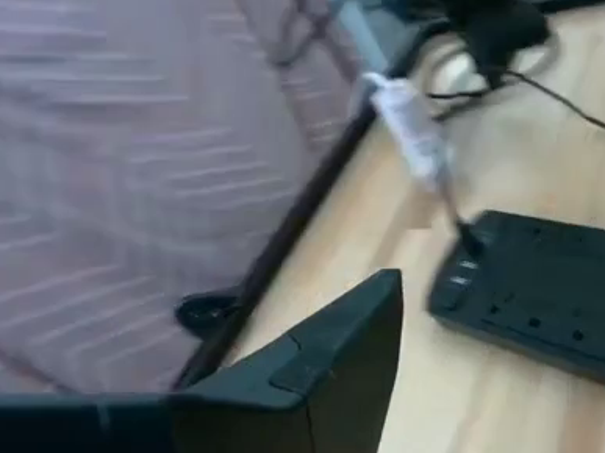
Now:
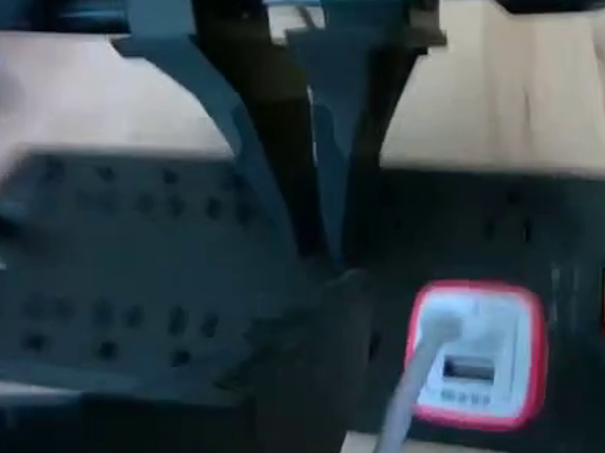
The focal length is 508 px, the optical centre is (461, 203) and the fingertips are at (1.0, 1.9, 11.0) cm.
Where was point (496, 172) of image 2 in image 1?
out of view
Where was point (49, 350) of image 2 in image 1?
[498, 316]
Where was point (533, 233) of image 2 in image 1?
out of view
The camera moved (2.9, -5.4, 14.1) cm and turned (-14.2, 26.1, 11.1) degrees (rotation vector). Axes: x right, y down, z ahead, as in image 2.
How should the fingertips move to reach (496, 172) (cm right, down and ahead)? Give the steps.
Same point in image 1: out of view, so can't triangulate
Depth by eye ≈ 18.7 cm
Right of the camera = (x - centre x) * depth / focal length = (496 - 461) * 18.7 / 508 = 1.3 cm
Down from the camera = (y - centre y) * depth / focal length = (172 - 203) * 18.7 / 508 = -1.1 cm
From the fingertips = (right, down, depth) - fingertips = (1.3, -1.1, 18.7) - (1.0, 1.9, 11.0) = (0.3, -3.0, 7.7) cm
Would closing now pinch that exact spot? no
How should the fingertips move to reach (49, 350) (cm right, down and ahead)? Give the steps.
Same point in image 1: (498, 316)
Lens distortion: small
Corrected for the turn = (498, 316) rotated by (14.2, -26.1, -11.1) degrees = (269, 204)
Parallax in x = 269 - 49 = 220 px
Pixels from centre = 269 - 461 = -192 px
Depth = (focal length * move right - pixels from centre * move ahead) / parallax = (508 * 2.9 - (-192) * 14.1) / 220 = (1473.2 - (-2707.2)) / 220 = 4180.4 / 220 = 19.0 cm
Right of the camera ≈ -15.6 cm
Down from the camera ≈ 5.6 cm
From the fingertips = (right, down, depth) - fingertips = (-15.6, 5.6, 19.0) - (1.0, 1.9, 11.0) = (-16.6, 3.7, 8.0) cm
Would closing now pinch that exact spot? no
